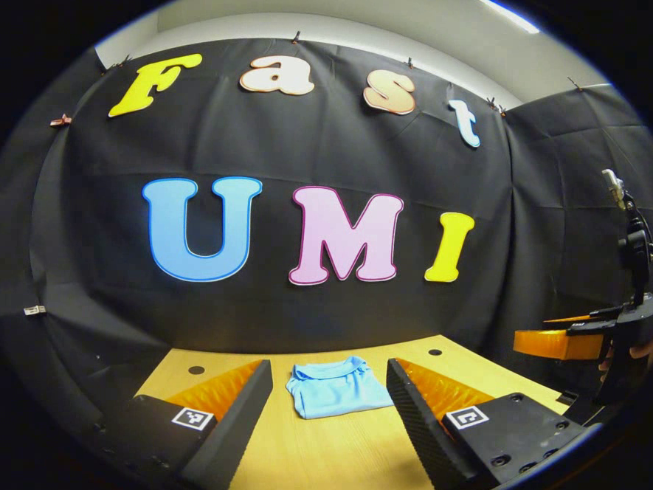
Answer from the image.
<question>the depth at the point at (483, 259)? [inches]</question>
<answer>about 33.6in</answer>
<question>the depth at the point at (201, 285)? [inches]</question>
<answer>about 23.8in</answer>
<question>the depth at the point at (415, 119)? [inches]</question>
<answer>about 28.4in</answer>
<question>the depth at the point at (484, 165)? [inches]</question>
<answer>about 32.3in</answer>
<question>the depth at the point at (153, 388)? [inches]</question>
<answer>about 15.7in</answer>
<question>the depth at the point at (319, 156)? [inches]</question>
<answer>about 25.6in</answer>
